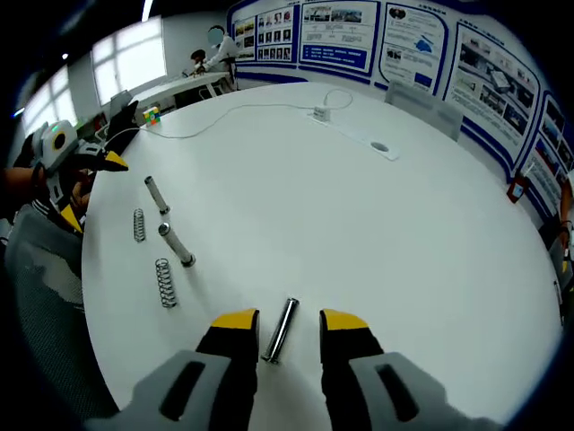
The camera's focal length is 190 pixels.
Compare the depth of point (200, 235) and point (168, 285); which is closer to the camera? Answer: Point (168, 285).
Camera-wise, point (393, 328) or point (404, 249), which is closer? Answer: Point (393, 328).
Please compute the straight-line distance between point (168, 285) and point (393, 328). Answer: About 22.5 cm.
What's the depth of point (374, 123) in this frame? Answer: About 46.0 cm.
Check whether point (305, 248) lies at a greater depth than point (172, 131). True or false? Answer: False.
